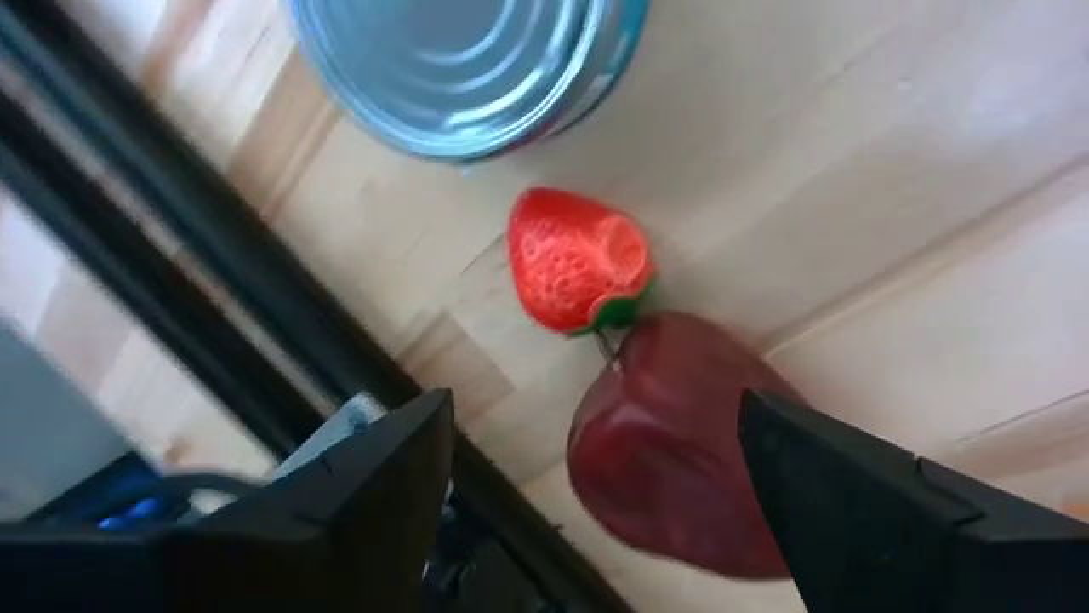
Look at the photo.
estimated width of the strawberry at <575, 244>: 4.3cm
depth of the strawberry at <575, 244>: 15.5cm
